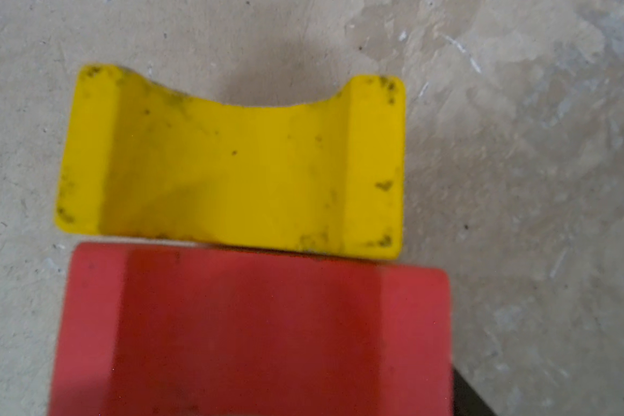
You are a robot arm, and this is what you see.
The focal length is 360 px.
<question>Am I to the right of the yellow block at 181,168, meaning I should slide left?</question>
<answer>Yes</answer>
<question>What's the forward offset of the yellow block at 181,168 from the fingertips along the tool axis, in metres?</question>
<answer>0.006 meters</answer>
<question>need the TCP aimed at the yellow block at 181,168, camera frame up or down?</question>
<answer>Up</answer>
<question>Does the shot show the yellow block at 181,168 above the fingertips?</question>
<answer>Yes</answer>
